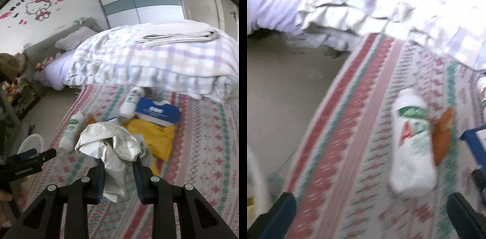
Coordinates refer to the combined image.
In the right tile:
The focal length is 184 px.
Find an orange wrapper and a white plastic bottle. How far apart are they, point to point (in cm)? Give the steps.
Orange wrapper: pixel (443, 132), depth ≈ 18.3 cm
White plastic bottle: pixel (413, 143), depth ≈ 14.6 cm
Offset in the image plane ≈ 4.3 cm
Depth offset = 18.3 - 14.6 = 3.7 cm
Straight-line distance = sqrt(offset in the image plane^2 + depth offset^2) = sqrt(4.3^2 + 3.7^2) = 5.7 cm
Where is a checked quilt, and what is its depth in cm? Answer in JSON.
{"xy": [483, 46], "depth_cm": 22.6}
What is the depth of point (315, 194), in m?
0.14
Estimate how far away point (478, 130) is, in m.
0.18
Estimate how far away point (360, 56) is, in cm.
25.7
